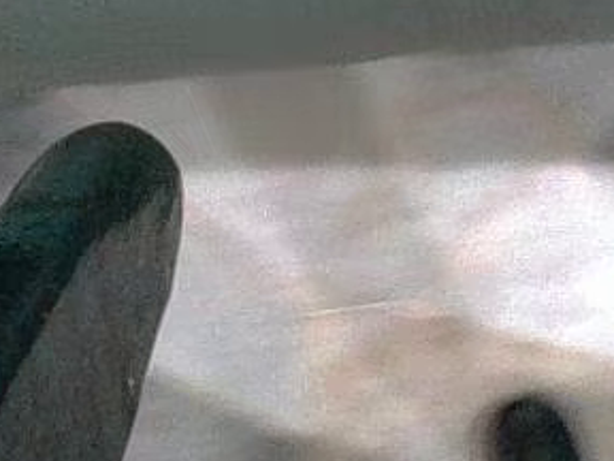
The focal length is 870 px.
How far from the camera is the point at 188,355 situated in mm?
746

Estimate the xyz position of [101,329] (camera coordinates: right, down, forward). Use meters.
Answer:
(-0.019, 0.009, 0.083)

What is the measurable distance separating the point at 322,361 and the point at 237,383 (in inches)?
2.95

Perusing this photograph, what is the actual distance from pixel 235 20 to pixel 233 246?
1.426 ft

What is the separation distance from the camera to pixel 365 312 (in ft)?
2.307

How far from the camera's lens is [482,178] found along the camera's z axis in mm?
675

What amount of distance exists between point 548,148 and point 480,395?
20.2cm

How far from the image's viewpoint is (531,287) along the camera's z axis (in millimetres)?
664

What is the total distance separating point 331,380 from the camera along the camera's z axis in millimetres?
711

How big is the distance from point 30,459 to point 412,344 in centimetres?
63.4

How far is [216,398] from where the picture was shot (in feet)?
2.423

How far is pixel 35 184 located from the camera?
0.087m

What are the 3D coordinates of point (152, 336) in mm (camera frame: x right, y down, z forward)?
(-17, 12, 103)

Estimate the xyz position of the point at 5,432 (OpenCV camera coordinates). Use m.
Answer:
(-0.021, 0.014, 0.066)

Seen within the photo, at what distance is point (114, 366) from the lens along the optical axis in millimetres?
88

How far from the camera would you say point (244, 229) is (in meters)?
0.735

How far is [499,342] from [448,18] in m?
0.415

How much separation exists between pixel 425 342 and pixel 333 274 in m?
0.093
